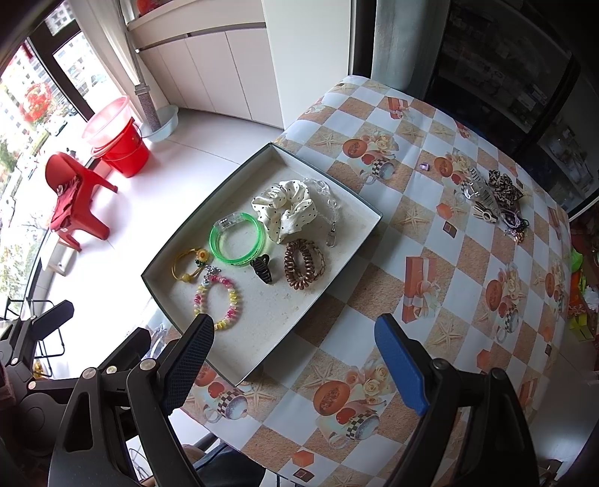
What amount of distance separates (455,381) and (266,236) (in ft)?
0.951

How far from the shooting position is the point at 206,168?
3.631 feet

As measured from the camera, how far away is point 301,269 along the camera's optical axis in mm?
305

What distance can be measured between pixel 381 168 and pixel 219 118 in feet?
4.186

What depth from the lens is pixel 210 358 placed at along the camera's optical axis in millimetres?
262

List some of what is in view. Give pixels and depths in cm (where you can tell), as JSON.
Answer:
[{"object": "small purple bead", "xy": [423, 165], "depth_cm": 35.0}, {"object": "green bangle", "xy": [236, 239]}, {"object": "brown coil tie", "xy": [303, 264]}, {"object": "white dotted scrunchie", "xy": [286, 209], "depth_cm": 30.1}, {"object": "shallow grey tray", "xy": [359, 233], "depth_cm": 31.7}, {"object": "yellow flower hair tie", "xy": [188, 262]}]

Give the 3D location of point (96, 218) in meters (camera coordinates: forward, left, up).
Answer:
(0.967, 1.151, 0.216)

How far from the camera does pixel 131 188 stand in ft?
3.756

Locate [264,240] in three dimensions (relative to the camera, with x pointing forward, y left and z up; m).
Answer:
(0.322, 0.040, 0.021)

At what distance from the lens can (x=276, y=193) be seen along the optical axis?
0.972 ft

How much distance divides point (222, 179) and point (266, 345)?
0.986 meters

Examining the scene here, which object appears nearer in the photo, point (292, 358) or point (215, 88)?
point (292, 358)

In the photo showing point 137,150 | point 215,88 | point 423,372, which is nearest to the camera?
point 423,372

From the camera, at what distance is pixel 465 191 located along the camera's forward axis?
0.323 m

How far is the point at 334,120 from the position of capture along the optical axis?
394 millimetres

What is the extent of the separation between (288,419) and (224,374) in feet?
0.342

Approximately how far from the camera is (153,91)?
1.051 m
